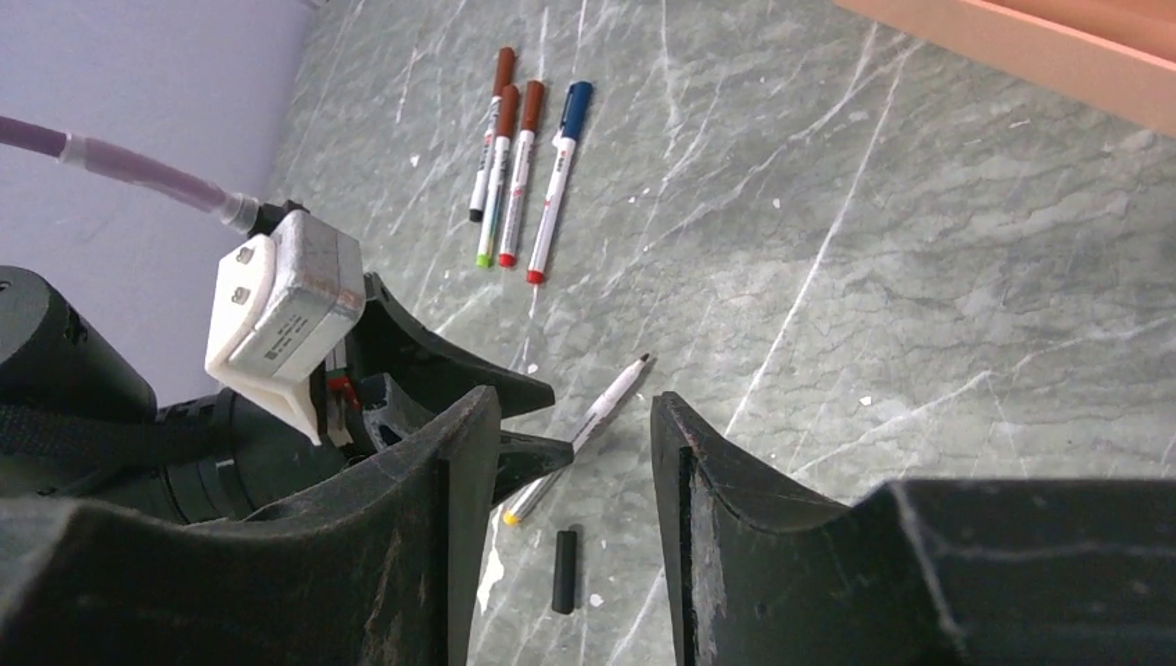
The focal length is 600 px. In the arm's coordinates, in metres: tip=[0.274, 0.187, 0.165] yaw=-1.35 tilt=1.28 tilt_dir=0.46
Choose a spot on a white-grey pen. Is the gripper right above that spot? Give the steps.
White-grey pen: pixel (602, 408)
Where the gripper would land: (805, 461)
Gap right in the picture ≈ -0.110 m
Gap up in the picture ≈ 0.036 m
Picture right, in the arm's axes = (cos(yaw), sin(yaw)) = (cos(-1.35), sin(-1.35)) = (0.219, -0.976)
Picture up, in the arm's axes = (-sin(yaw), cos(yaw)) = (0.976, 0.219)
Move = gap right × picture right + gap up × picture up = -0.110 × (0.219, -0.976) + 0.036 × (0.976, 0.219) = (0.011, 0.115) m
Goal = tip + move = (0.274, 0.187) + (0.011, 0.115) = (0.285, 0.302) m
Length of the move = √(0.011² + 0.115²) = 0.116 m
Lined up (within 0.02 m)? 0.116 ≥ 0.02, so no
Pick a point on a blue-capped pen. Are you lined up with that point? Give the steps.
Blue-capped pen: pixel (577, 100)
Where the gripper would land: (805, 461)
Gap right in the picture ≈ -0.123 m
Gap up in the picture ≈ 0.244 m
Picture right, in the arm's axes = (cos(yaw), sin(yaw)) = (cos(-1.35), sin(-1.35)) = (0.219, -0.976)
Picture up, in the arm's axes = (-sin(yaw), cos(yaw)) = (0.976, 0.219)
Move = gap right × picture right + gap up × picture up = -0.123 × (0.219, -0.976) + 0.244 × (0.976, 0.219) = (0.211, 0.173) m
Goal = tip + move = (0.274, 0.187) + (0.211, 0.173) = (0.485, 0.360) m
Length of the move = √(0.211² + 0.173²) = 0.273 m
Lined up (within 0.02 m)? 0.273 ≥ 0.02, so no
